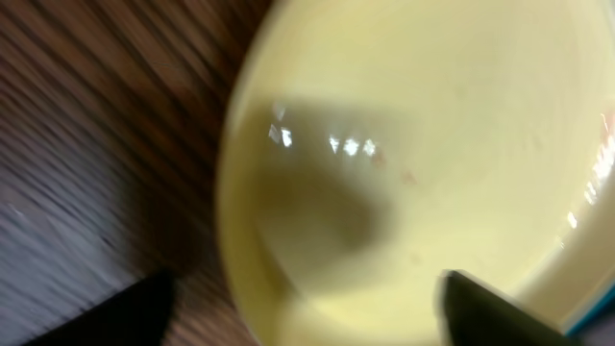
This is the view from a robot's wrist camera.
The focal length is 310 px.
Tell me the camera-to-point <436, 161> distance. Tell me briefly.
That's 11.6 cm.
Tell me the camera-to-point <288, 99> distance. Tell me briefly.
That's 9.3 cm.
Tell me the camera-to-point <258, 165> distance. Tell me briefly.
That's 9.7 cm.
